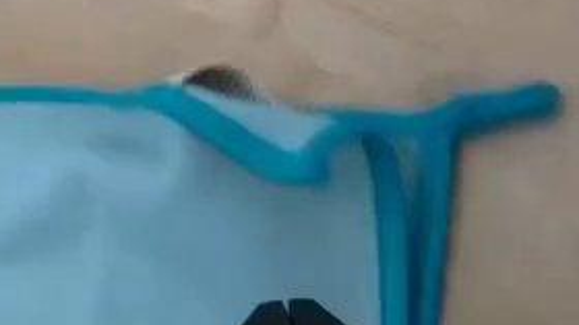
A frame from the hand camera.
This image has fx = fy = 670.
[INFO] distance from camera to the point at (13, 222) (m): 0.214
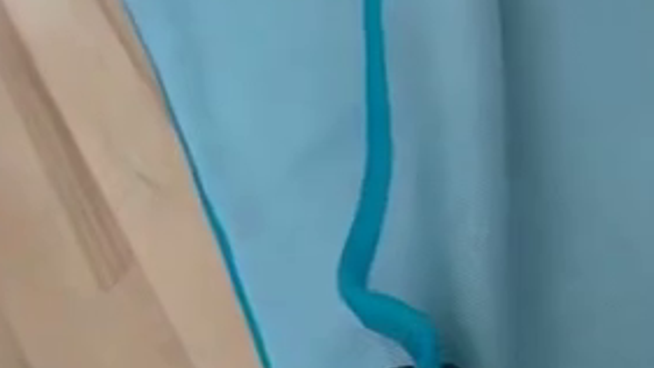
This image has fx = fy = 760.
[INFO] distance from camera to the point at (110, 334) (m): 0.283
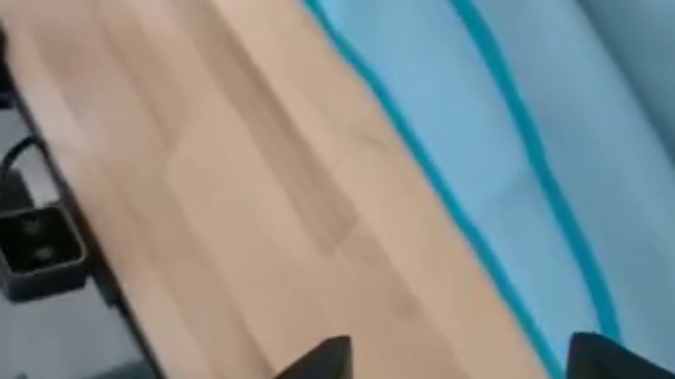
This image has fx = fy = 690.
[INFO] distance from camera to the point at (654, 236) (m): 0.164
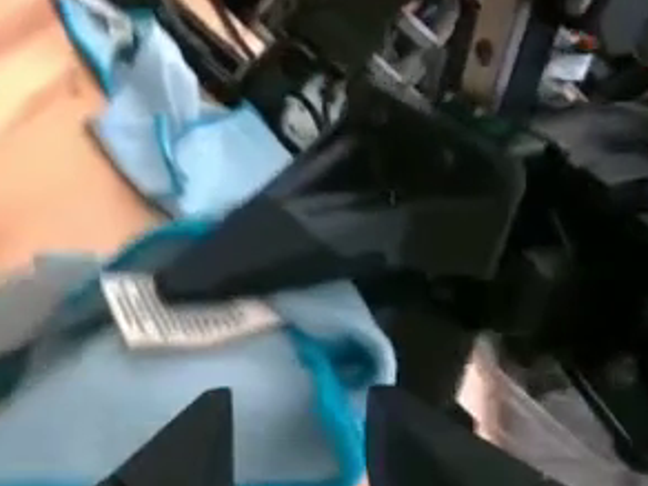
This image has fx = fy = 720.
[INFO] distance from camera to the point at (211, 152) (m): 0.588
